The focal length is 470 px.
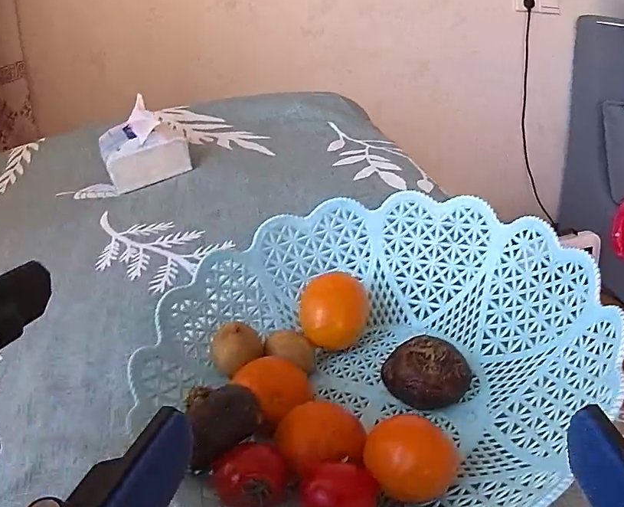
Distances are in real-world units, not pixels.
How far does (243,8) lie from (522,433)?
4.183 ft

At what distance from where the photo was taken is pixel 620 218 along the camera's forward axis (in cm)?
121.9

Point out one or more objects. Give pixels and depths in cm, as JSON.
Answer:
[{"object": "light blue lattice basket", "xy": [504, 269], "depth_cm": 23.9}]

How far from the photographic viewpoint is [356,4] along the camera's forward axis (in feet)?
3.940

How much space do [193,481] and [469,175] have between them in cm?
150.7

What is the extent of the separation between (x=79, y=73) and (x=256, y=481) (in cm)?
134.7

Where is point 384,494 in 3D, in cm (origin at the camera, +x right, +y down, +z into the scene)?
(2.7, 9.5, 16.7)

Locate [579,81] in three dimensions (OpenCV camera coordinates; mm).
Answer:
(877, -599, 1329)

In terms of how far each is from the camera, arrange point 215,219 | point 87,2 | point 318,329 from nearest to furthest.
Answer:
point 318,329 < point 215,219 < point 87,2

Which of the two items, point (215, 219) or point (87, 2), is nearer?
point (215, 219)

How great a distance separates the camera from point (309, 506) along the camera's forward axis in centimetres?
14.7

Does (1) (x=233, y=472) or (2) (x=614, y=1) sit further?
(2) (x=614, y=1)

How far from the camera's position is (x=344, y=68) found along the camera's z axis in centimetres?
128.7

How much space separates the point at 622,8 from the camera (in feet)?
4.070

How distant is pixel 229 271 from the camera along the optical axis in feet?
0.872

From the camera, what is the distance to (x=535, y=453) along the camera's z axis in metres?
0.155

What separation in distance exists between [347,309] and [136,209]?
0.299 m

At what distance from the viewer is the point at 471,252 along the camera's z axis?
0.255 meters
